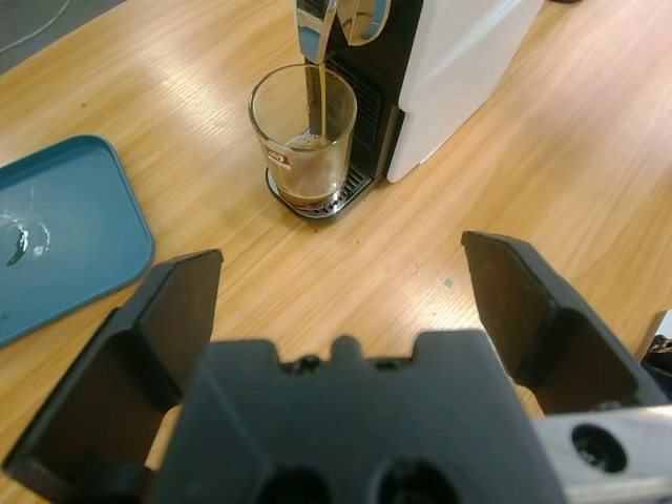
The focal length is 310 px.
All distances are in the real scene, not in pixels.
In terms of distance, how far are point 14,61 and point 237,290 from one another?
6.312 feet

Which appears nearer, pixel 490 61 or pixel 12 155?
pixel 490 61

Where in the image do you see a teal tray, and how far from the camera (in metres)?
(63, 242), 0.280 metres

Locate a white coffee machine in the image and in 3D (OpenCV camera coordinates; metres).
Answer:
[462, 64], at (0.085, -0.147, 0.220)

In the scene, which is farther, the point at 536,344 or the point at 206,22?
the point at 206,22

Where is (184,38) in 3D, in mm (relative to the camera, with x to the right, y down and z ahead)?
(-188, -277, 363)

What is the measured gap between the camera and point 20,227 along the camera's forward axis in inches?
11.10

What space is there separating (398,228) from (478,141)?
143 mm

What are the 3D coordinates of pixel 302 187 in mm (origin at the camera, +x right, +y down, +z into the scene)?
(-31, -67, 243)

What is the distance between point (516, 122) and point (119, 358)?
42.1 cm

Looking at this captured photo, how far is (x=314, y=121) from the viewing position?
0.282 meters

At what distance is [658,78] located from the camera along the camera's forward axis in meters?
0.392

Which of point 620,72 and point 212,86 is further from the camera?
point 620,72

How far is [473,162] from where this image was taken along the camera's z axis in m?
0.334

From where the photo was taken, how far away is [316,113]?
0.890 feet

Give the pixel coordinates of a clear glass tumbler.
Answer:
(303, 135)

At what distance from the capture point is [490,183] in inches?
12.88

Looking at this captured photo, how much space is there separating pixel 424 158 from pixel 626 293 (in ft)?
0.775

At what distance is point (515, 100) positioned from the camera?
36.3 cm

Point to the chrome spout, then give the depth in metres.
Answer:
[323,30], 0.165 metres

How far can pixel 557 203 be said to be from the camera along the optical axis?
0.324 meters
